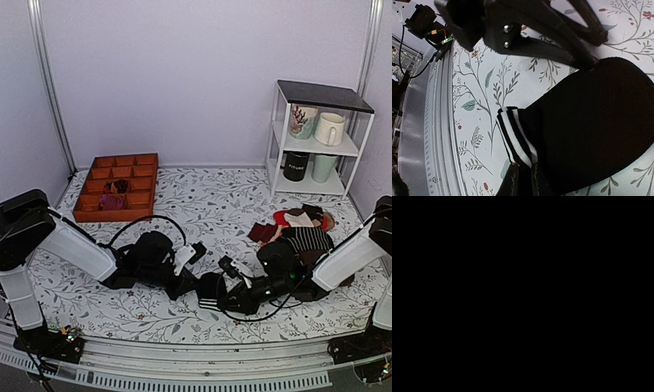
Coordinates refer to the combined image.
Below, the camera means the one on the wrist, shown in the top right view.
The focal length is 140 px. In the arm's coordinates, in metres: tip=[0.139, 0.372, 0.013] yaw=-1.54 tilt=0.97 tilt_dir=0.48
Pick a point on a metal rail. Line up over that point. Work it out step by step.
Metal rail: at (416, 134)
Where the gripper would land: (532, 166)
Gap right in the picture ≈ -0.332 m
Gap up in the picture ≈ 0.036 m
Picture right, in the arm's axes = (cos(yaw), sin(yaw)) = (cos(-1.54), sin(-1.54)) = (0.031, -1.000)
Picture up, in the arm's axes = (-sin(yaw), cos(yaw)) = (1.000, 0.031)
Move = gap right × picture right + gap up × picture up = -0.332 × (0.031, -1.000) + 0.036 × (1.000, 0.031) = (0.026, 0.333) m
Goal = tip + move = (0.139, 0.372) + (0.026, 0.333) = (0.165, 0.705) m
Distance to move = √(0.026² + 0.333²) = 0.334 m
Lined up before the move (within 0.02 m)? 0.334 ≥ 0.02, so no
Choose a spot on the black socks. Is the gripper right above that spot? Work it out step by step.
Black socks: at (596, 122)
Where the gripper would land: (532, 166)
Gap right in the picture ≈ 0.053 m
Gap up in the picture ≈ 0.027 m
Picture right, in the arm's axes = (cos(yaw), sin(yaw)) = (cos(-1.54), sin(-1.54)) = (0.031, -1.000)
Picture up, in the arm's axes = (-sin(yaw), cos(yaw)) = (1.000, 0.031)
Move = gap right × picture right + gap up × picture up = 0.053 × (0.031, -1.000) + 0.027 × (1.000, 0.031) = (0.029, -0.052) m
Goal = tip + move = (0.139, 0.372) + (0.029, -0.052) = (0.168, 0.320) m
Distance to move = √(0.029² + (-0.052)²) = 0.060 m
Lined up (within 0.02 m)? 0.060 ≥ 0.02, so no
